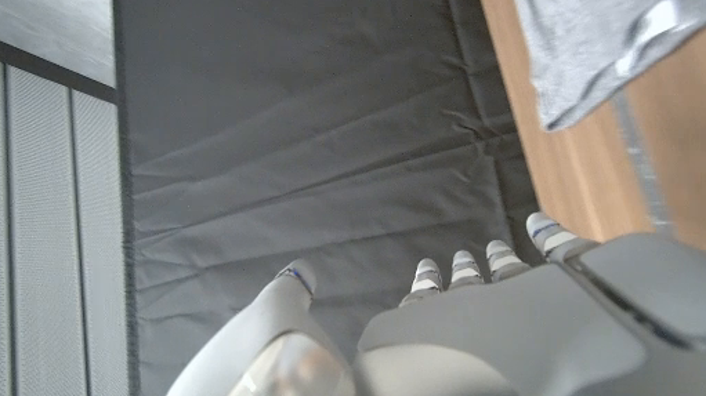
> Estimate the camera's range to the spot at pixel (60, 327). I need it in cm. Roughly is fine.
100 centimeters
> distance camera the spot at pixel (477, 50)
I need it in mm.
489 millimeters
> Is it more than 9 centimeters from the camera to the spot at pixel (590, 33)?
yes
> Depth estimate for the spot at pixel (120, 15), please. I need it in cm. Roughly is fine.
81 centimeters
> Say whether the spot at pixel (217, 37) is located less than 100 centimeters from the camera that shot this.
yes
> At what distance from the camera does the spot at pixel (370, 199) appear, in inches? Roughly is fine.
20 inches
